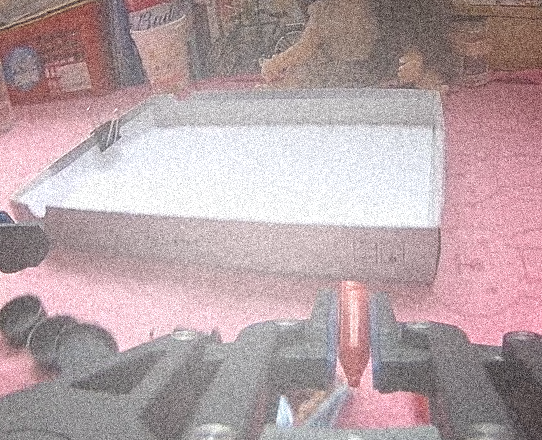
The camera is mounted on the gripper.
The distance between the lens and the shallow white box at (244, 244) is 10.4in.
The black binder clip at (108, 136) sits 16.8in from the camera.
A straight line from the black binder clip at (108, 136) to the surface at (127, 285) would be 7.9in long.
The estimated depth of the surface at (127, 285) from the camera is 11.0in.
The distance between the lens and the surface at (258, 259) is 10.5in.
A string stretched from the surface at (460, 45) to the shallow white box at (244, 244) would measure 14.9in.
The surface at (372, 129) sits 16.7in from the camera.
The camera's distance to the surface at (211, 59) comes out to 25.8in.
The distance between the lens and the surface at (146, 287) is 10.8in.
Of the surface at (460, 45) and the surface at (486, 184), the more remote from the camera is the surface at (460, 45).
